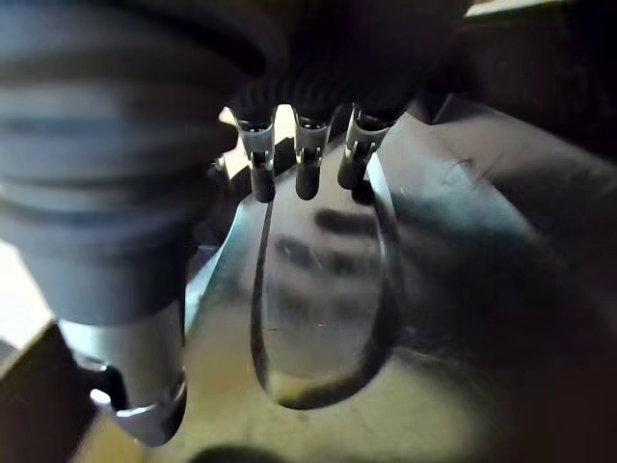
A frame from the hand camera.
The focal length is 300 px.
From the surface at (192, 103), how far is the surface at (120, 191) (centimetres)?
about 1.8 centimetres
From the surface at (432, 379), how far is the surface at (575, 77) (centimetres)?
about 13.3 centimetres
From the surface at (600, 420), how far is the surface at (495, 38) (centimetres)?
about 15.4 centimetres
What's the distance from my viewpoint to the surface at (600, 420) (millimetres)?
about 74 millimetres
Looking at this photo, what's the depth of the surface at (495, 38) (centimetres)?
about 13.8 centimetres
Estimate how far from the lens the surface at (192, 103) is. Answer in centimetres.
about 4.8 centimetres
